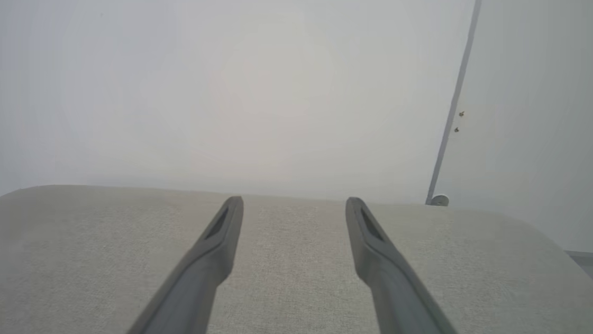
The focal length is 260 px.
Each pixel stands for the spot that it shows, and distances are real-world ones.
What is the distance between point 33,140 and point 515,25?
1219mm

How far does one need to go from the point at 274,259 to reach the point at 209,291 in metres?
0.27

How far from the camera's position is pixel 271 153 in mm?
635

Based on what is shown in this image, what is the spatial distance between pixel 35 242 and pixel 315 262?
41.5cm

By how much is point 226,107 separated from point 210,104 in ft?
0.12

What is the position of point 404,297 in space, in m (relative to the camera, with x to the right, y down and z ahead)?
(0.028, 0.034, 0.066)

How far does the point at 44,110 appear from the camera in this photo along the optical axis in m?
0.66

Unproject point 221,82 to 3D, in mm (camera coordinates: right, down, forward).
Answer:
(-165, -186, 581)

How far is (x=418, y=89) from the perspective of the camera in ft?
1.77

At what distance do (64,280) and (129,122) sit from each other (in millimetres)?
449

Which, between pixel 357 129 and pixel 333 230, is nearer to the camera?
pixel 333 230

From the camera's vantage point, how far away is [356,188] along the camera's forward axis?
646 millimetres

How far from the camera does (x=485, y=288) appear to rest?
0.29m

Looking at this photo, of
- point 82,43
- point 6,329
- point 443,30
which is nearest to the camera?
point 6,329

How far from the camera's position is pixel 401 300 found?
0.07 meters

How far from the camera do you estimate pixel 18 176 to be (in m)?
0.76

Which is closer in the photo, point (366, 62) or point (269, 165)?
point (366, 62)

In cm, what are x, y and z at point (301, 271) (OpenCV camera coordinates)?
(0.6, 12.6, 30.9)

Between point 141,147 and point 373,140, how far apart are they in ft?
1.91

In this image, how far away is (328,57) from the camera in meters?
0.54

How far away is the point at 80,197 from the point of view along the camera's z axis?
1.621 ft

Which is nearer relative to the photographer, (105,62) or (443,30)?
(443,30)

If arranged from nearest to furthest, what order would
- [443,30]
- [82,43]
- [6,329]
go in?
[6,329], [443,30], [82,43]
